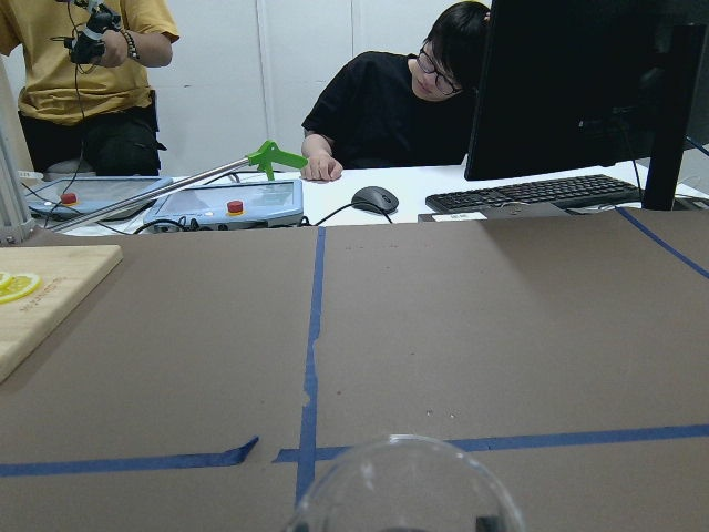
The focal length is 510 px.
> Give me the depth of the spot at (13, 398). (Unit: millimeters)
Depth: 377 mm.
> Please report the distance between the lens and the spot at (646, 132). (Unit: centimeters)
Roughly 80.9 cm from the viewpoint.
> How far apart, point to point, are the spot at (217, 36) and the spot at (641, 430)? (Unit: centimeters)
Estimated: 238.6 cm.
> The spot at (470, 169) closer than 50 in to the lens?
yes
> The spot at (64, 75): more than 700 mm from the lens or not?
yes
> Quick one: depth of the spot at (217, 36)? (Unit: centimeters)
Roughly 227.8 cm from the viewpoint.
